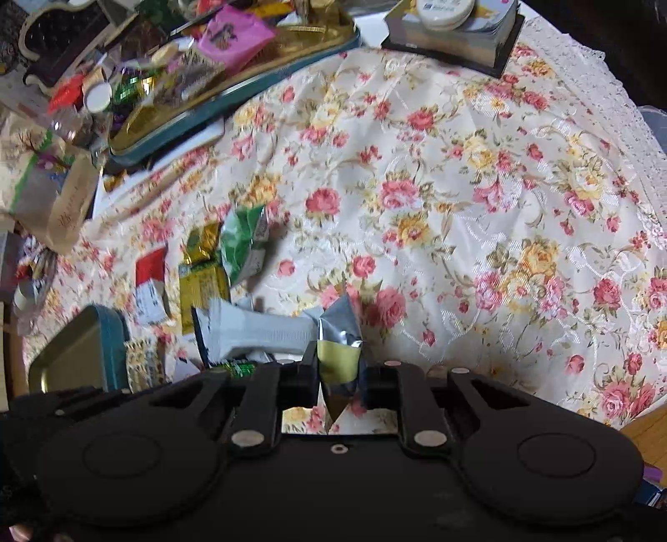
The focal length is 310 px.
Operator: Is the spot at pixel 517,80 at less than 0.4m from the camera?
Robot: Yes
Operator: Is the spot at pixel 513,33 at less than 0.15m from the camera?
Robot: No
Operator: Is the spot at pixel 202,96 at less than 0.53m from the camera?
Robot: Yes
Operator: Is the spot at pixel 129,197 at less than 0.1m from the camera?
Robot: No
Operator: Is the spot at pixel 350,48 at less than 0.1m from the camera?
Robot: No
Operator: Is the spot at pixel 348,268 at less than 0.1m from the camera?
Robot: No
